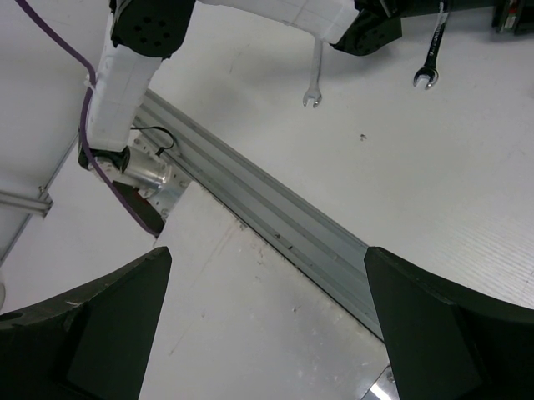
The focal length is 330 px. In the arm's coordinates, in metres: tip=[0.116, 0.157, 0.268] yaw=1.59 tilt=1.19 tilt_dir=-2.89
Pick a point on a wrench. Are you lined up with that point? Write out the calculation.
Wrench: pixel (312, 95)
Spot straight below the gripper: (389, 281)
Offset right in the picture ≈ -0.081 m
Offset up in the picture ≈ 0.278 m
Picture right, in the arm's axes = (cos(yaw), sin(yaw)) = (cos(1.59), sin(1.59)) = (-0.019, 1.000)
Picture up, in the arm's axes = (-sin(yaw), cos(yaw)) = (-1.000, -0.019)
Move = offset right × picture right + offset up × picture up = -0.081 × (-0.019, 1.000) + 0.278 × (-1.000, -0.019) = (-0.276, -0.086) m
Target = tip + move = (0.116, 0.157) + (-0.276, -0.086) = (-0.160, 0.071) m
Length of the move = √((-0.276)² + (-0.086)²) = 0.289 m
Lined up (within 0.02 m)? 0.289 ≥ 0.02, so no
